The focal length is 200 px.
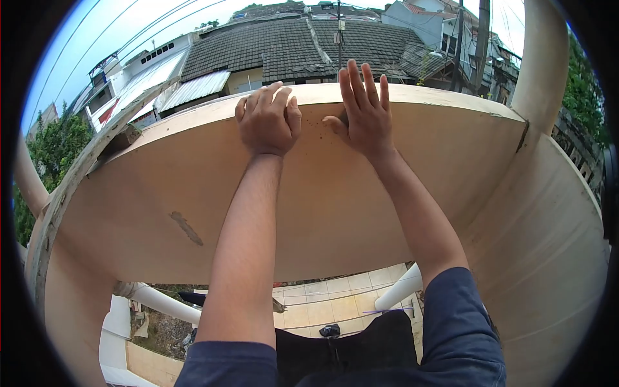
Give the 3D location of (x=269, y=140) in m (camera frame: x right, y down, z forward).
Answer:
(-0.077, -0.089, 0.316)

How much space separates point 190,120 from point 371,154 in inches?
14.79

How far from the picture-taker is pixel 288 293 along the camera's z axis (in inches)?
130.86

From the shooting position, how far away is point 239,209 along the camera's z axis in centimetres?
24.0

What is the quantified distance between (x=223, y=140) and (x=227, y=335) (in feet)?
1.060

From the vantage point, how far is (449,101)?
0.370 meters

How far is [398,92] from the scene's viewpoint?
0.369 m

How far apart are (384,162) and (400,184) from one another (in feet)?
0.162

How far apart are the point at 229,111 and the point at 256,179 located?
168 mm

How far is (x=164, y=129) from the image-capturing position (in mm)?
329

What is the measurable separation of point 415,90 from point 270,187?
0.414 metres

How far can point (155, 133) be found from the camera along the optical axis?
0.325 m

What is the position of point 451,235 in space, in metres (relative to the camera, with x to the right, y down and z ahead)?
(0.229, 0.070, 0.271)

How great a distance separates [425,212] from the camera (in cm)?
29.5

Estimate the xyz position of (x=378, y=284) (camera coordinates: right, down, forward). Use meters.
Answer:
(1.133, 1.650, 3.214)

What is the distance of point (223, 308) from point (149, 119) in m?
9.819

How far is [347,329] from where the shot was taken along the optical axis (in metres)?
2.373

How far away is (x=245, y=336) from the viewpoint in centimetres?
14.1
